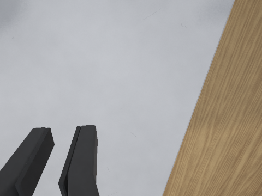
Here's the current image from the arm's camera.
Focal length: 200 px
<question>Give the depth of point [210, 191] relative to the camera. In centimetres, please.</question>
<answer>Depth: 117.0 cm.</answer>
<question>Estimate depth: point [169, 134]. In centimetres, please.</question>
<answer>About 21.3 cm from the camera.</answer>
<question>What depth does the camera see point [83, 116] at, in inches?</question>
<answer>Looks like 7.9 in.</answer>
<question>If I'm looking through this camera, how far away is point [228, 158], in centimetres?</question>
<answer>Roughly 107.4 cm from the viewpoint.</answer>
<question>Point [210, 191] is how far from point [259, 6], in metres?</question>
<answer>Estimated: 0.976 m.</answer>
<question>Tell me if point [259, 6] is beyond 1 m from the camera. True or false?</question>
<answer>false</answer>
